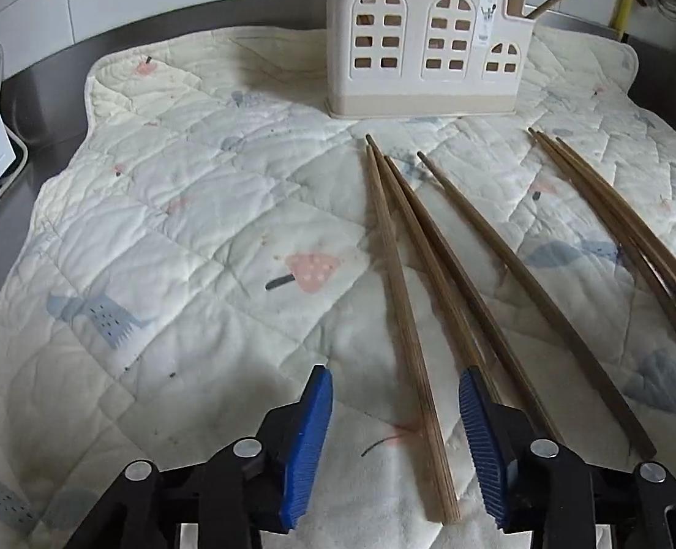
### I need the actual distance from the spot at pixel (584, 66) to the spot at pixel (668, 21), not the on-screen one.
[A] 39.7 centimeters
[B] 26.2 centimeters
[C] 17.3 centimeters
[B] 26.2 centimeters

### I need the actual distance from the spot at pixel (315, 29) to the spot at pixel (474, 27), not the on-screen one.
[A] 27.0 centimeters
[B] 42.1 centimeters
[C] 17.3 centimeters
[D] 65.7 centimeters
[C] 17.3 centimeters

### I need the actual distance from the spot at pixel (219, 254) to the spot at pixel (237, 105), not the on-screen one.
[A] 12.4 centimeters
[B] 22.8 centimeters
[B] 22.8 centimeters

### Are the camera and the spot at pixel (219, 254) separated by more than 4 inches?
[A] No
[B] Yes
[B] Yes

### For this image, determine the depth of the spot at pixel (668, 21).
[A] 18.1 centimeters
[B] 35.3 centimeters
[B] 35.3 centimeters

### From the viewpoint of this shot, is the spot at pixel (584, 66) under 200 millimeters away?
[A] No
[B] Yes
[A] No

